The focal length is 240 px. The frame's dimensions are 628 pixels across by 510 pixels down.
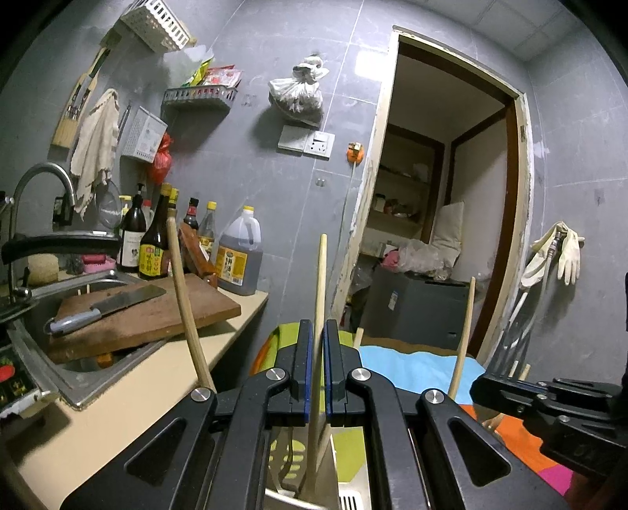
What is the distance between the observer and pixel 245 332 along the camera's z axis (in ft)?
2.553

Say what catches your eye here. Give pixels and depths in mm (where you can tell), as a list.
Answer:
- open doorway (443, 195): 1825 mm
- sink (39, 353)
- cutting board (145, 314): 339 mm
- cleaver (105, 306)
- metal holder (298, 498)
- pale wooden chopstick (321, 283)

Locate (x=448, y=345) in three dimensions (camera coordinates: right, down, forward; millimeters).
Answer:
(764, 467, 1184)

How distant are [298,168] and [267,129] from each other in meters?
0.182

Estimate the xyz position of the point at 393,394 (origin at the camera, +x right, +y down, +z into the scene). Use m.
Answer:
(0.025, 0.042, 0.067)

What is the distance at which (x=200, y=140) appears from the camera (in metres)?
0.697

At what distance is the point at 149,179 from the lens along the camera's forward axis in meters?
0.645

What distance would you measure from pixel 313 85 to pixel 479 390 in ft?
2.697

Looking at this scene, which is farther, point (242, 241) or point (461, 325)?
point (461, 325)

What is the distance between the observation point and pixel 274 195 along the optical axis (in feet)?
2.373

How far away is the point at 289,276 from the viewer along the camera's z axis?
75.6 centimetres

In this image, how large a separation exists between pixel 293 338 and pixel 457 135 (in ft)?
6.996

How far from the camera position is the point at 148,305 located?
370 millimetres

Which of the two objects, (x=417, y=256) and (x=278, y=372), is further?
(x=417, y=256)

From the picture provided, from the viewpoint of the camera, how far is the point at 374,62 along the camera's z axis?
656 millimetres

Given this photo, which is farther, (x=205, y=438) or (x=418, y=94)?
(x=418, y=94)

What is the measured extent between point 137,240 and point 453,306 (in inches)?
56.40

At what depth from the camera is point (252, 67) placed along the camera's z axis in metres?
0.659
